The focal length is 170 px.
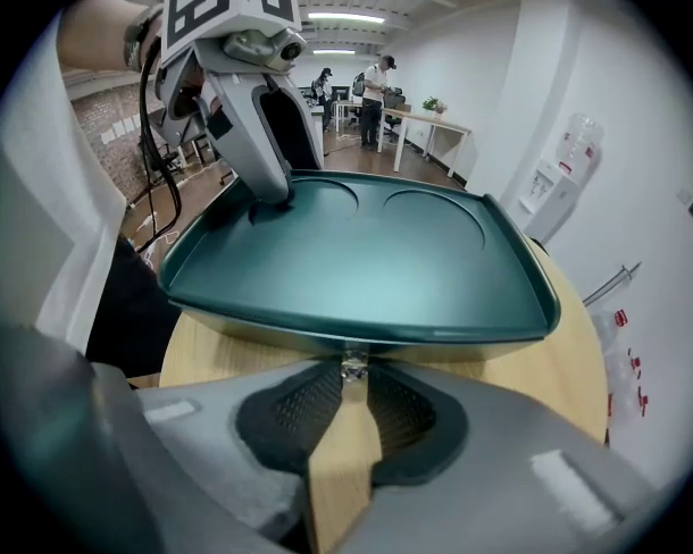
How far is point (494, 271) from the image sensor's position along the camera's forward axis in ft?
0.274

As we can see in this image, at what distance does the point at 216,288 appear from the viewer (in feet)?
0.265

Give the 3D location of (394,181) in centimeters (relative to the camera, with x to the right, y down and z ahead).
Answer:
(4.1, -8.4, 13.2)

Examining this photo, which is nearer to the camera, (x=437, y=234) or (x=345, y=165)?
(x=437, y=234)

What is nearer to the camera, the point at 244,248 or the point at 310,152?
the point at 244,248

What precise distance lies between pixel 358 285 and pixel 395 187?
0.321 ft

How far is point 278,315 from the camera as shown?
0.075m

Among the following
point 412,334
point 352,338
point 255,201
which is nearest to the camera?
point 412,334

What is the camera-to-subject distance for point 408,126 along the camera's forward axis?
8.291 ft

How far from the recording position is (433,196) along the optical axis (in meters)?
0.125

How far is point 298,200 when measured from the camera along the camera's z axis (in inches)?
4.64

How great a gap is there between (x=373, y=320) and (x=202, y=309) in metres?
0.092

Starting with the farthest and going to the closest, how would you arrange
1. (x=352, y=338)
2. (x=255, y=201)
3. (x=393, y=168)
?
(x=393, y=168)
(x=255, y=201)
(x=352, y=338)

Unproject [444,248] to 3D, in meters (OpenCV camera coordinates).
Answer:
(0.061, -0.018, 0.095)

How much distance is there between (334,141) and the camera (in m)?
2.702

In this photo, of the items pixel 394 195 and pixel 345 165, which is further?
pixel 345 165

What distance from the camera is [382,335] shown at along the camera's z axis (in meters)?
0.088

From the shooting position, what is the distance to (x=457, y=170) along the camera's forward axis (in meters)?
1.778

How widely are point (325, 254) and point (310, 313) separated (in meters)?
0.033

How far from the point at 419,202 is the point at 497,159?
6.161 feet

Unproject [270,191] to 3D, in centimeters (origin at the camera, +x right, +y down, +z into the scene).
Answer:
(-5.3, -5.9, 10.6)

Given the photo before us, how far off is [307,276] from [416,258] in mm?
60

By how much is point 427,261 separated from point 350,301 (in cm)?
4.8
